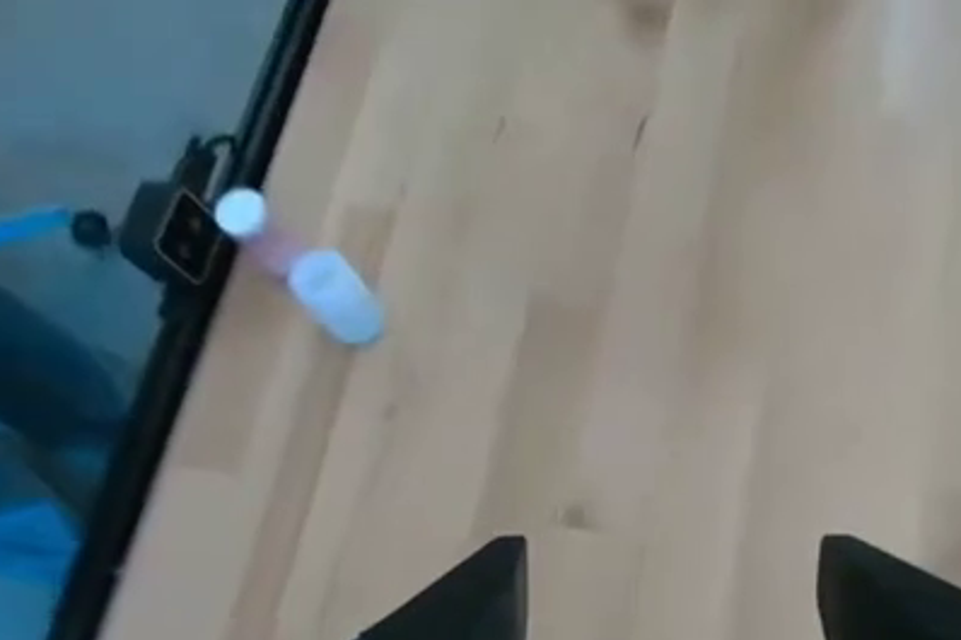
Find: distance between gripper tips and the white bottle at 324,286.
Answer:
34.9 centimetres
